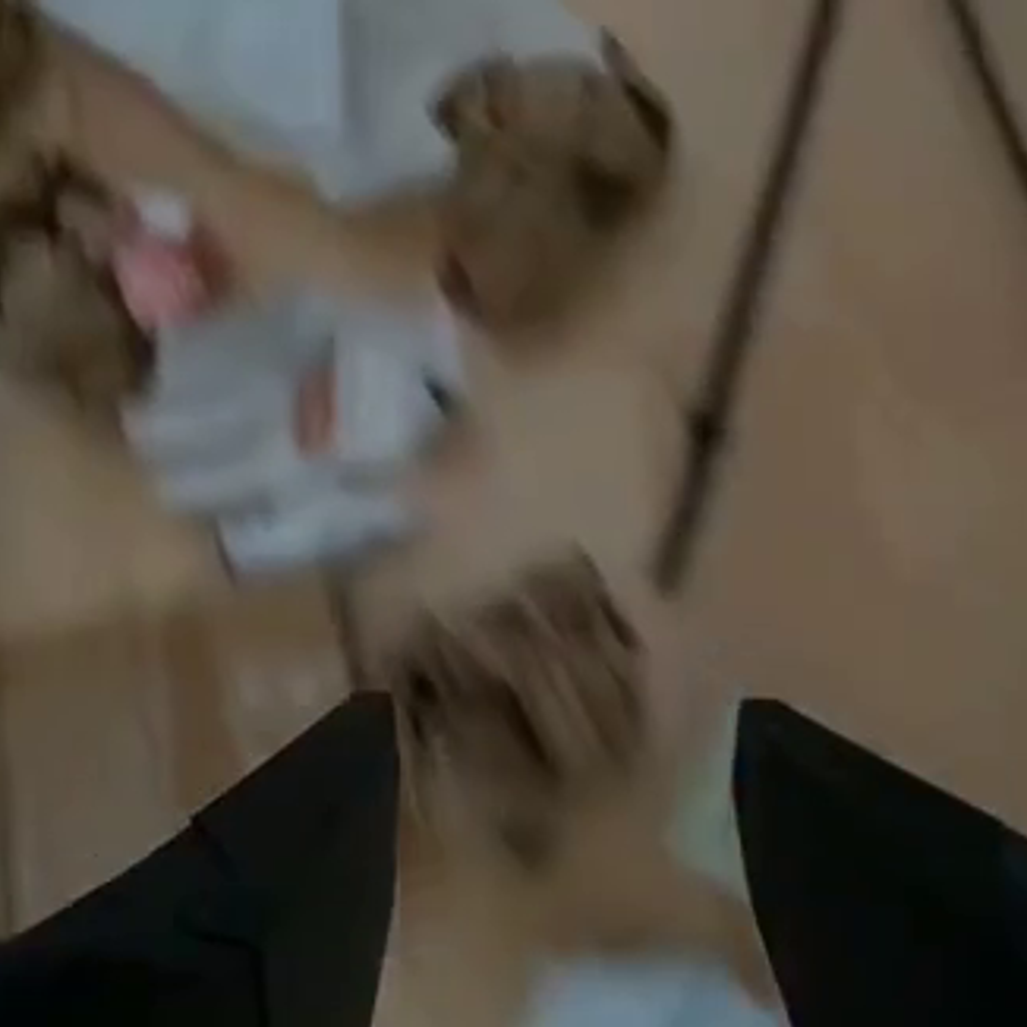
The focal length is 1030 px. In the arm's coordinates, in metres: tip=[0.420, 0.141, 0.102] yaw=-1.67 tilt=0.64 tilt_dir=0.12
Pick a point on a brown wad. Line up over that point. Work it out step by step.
Brown wad: pixel (515, 675)
Going straight down, the gripper lands at: (593, 792)
Offset right in the picture ≈ -0.013 m
Offset up in the picture ≈ 0.022 m
Picture right, in the arm's axes = (cos(yaw), sin(yaw)) = (cos(-1.67), sin(-1.67)) = (-0.099, -0.995)
Picture up, in the arm's axes = (-sin(yaw), cos(yaw)) = (0.995, -0.099)
Move = offset right * picture right + offset up * picture up = -0.013 * (-0.099, -0.995) + 0.022 * (0.995, -0.099) = (0.023, 0.011) m
Goal = tip + move = (0.420, 0.141) + (0.023, 0.011) = (0.443, 0.152) m
Distance to move = sqrt(0.023^2 + 0.011^2) = 0.025 m
Lined up before moving (within 0.02 m)? 0.025 >= 0.02, so no
